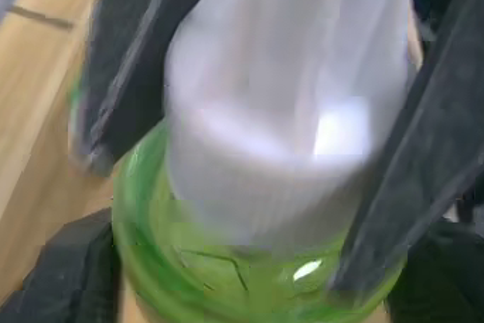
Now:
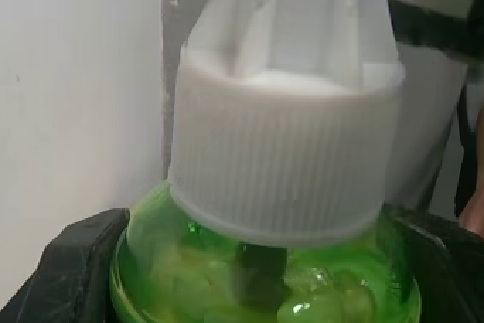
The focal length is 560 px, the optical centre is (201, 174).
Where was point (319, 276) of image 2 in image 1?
moved
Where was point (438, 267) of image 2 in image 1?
on the gripper
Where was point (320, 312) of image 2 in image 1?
moved
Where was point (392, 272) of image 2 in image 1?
moved
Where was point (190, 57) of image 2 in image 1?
moved
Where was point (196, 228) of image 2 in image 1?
moved
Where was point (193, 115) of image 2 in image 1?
moved
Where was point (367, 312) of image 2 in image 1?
moved
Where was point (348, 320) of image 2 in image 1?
moved
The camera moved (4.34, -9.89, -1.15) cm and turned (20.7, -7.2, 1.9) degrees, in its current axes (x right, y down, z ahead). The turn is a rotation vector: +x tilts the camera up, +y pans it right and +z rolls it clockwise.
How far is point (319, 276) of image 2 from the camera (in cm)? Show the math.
Match in image 1: it moved, so can't triangulate
Estimated depth ≈ 6.6 cm
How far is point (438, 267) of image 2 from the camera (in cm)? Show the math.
Match in image 1: it moves with the camera, so can't triangulate
Estimated depth ≈ 7.1 cm
